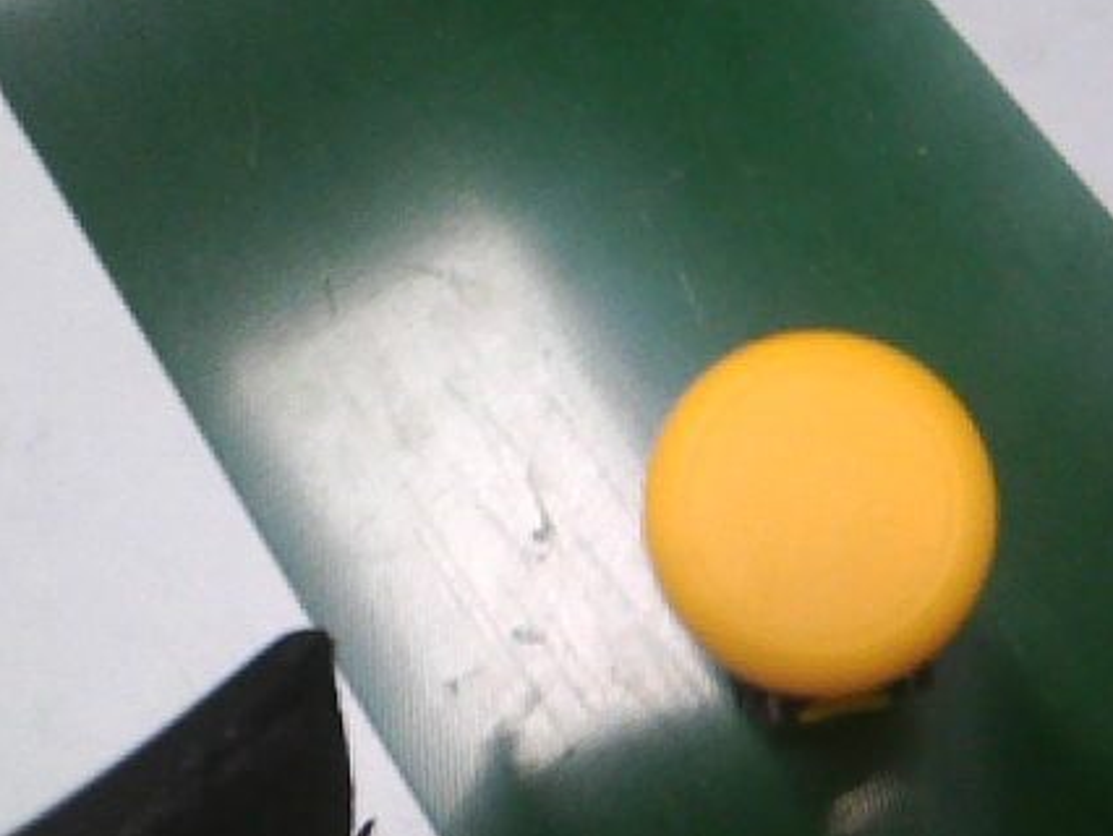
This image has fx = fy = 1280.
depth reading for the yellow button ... 133 mm
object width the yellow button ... 37 mm
